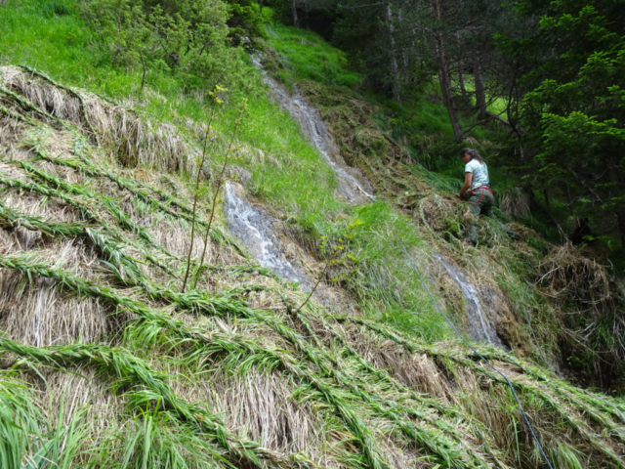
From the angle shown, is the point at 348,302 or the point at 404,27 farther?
the point at 404,27

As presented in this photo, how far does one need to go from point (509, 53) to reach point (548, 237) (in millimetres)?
4264

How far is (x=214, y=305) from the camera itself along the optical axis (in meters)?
2.36

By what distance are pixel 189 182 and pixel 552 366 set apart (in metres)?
5.80

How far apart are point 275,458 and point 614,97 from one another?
5.99m

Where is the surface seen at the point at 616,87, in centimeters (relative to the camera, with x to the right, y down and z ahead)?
(392, -189, 410)

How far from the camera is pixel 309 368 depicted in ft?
7.26

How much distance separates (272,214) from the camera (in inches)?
181

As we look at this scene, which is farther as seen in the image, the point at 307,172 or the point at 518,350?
the point at 307,172

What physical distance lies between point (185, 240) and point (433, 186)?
6303 mm

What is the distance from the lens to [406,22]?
889 cm

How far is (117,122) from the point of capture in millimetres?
3902

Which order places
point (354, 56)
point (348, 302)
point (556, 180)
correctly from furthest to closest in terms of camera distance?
1. point (354, 56)
2. point (556, 180)
3. point (348, 302)

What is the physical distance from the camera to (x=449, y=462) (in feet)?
6.52

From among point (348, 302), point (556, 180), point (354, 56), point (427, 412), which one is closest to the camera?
point (427, 412)

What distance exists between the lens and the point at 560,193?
8.16 m

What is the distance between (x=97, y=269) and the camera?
2213 mm

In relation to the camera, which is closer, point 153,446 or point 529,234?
point 153,446

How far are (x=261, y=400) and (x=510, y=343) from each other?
431cm

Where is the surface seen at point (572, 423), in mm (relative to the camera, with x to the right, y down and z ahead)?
(2130, 1546, 2602)

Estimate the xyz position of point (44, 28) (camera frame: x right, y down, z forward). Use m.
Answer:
(-4.37, -3.35, 5.18)

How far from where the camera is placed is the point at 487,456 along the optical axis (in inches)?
90.6

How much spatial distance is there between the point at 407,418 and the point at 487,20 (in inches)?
391
